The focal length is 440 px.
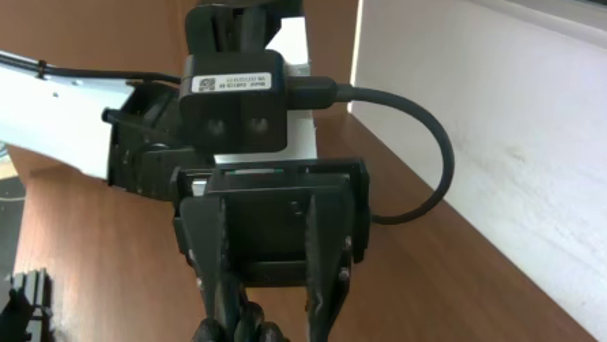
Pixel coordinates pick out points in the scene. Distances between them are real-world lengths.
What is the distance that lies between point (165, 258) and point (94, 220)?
19.0 centimetres

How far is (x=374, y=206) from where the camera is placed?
2.921 ft

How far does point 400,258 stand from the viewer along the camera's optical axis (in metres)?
0.777

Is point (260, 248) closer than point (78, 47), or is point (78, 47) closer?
point (260, 248)

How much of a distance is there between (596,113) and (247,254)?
1.819 ft

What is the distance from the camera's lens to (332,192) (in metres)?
0.207

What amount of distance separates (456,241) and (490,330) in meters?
0.186

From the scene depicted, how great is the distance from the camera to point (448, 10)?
81.1cm

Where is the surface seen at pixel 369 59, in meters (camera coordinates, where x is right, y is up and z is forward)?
(0.150, 0.260, 1.074)

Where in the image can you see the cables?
[241, 333]

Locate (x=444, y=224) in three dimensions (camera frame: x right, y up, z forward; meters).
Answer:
(0.258, -0.100, 0.855)

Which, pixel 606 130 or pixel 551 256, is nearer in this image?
pixel 606 130

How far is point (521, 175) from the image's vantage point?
72.9cm

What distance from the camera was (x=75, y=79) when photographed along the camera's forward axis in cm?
29.4

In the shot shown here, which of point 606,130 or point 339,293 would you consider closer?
point 339,293

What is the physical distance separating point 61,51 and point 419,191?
0.767 m

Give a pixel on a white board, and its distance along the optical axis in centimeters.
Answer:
[524, 121], 70.9 centimeters

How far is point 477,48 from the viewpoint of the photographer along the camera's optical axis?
768 millimetres

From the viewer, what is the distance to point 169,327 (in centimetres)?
62.7
